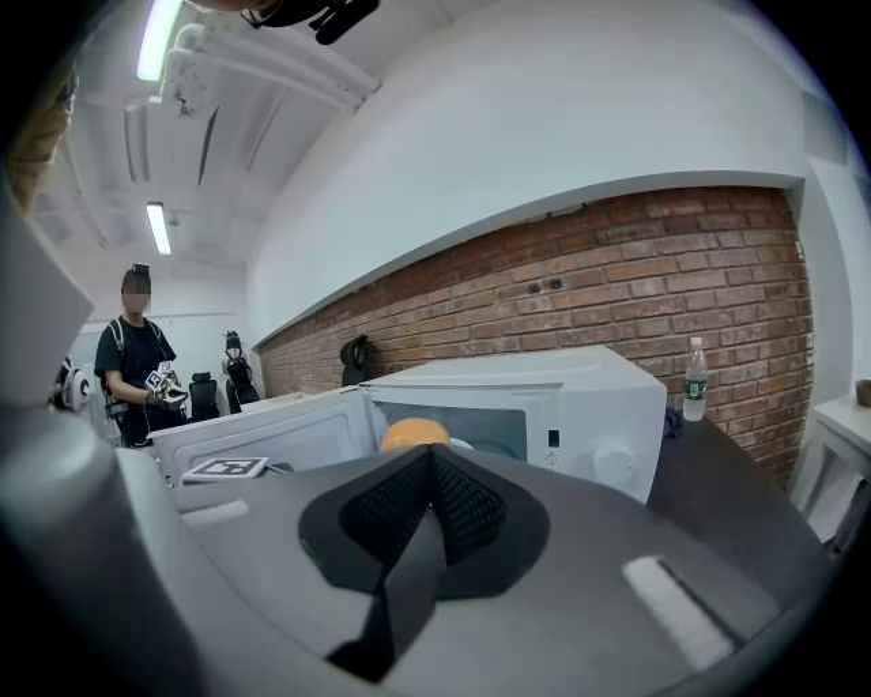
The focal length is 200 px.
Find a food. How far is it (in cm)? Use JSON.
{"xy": [414, 436], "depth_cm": 24.0}
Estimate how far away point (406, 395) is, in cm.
31.4
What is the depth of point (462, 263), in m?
0.754
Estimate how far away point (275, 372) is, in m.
2.463
